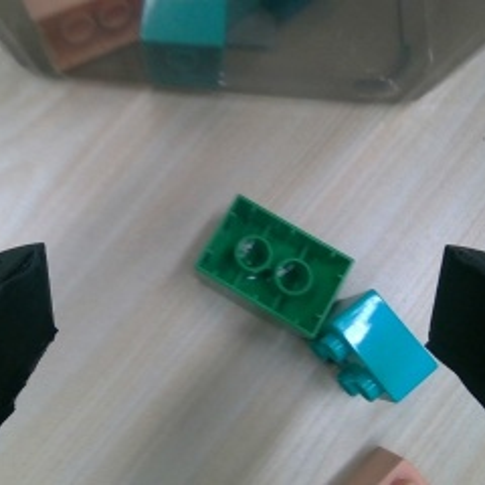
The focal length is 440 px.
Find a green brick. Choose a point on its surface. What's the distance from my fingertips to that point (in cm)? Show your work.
Where the fingertips would meet: at (239, 272), depth ~ 11.4 cm
Green brick: at (277, 267), depth ~ 15.6 cm
Forward = object depth - fingertip depth = 15.6 - 11.4 = 4.2 cm
Right of the fingertips ~ 1.7 cm
Down from the fingertips ~ 0.1 cm
Distance = sqrt(forward**2 + right**2 + down**2) = sqrt(4.2**2 + 1.7**2 + 0.1**2) = 4.5 cm
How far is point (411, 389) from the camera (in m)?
0.14
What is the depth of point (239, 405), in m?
0.17
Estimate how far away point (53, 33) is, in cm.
16.2
